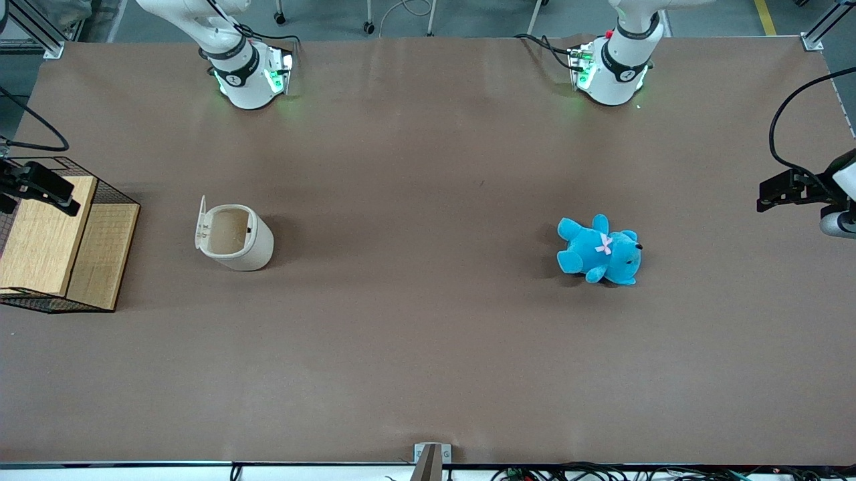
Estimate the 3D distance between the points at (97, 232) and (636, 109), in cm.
150.1
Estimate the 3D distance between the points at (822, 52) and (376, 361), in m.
1.602
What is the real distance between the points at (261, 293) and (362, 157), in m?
0.449
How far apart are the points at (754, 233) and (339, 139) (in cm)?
112.7
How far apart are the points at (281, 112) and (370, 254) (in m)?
0.517
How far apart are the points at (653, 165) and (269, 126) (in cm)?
108.5
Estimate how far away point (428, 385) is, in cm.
101.3
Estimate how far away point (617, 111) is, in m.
1.264
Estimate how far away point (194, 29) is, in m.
1.039
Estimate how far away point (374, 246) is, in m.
1.140
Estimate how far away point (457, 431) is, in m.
0.966
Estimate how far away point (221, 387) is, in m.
1.020
